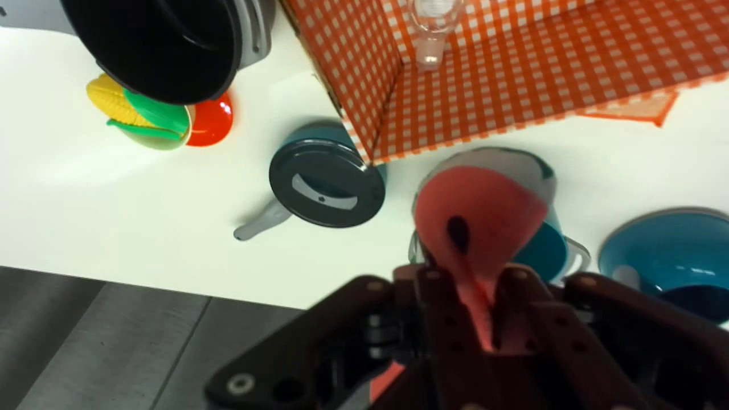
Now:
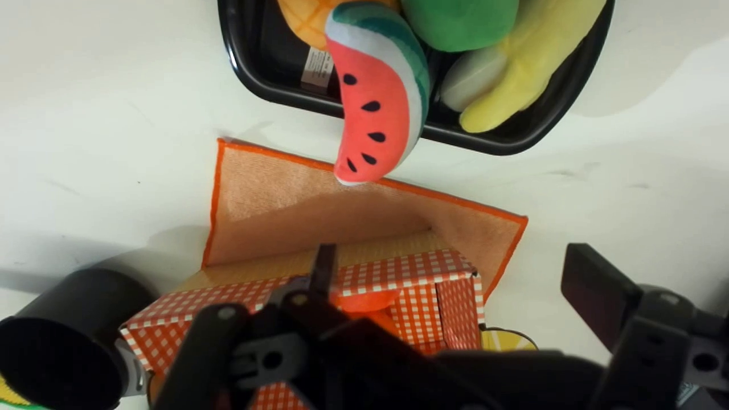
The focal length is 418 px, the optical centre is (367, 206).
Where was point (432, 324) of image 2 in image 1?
out of view
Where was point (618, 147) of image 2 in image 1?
out of view
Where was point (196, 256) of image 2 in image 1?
out of view
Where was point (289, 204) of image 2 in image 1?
out of view
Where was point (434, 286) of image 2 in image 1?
out of view
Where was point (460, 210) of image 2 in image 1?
out of view
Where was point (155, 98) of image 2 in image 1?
out of view
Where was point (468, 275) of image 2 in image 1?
out of view
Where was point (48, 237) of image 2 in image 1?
out of view
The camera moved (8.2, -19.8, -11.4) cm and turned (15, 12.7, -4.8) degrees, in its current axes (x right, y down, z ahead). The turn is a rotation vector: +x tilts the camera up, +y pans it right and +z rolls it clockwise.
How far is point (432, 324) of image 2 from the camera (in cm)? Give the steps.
In image 1: out of view, so can't triangulate
Depth by eye ≈ 41.6 cm
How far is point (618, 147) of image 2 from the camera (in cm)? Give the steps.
In image 1: out of view, so can't triangulate
Depth by eye ≈ 34.3 cm
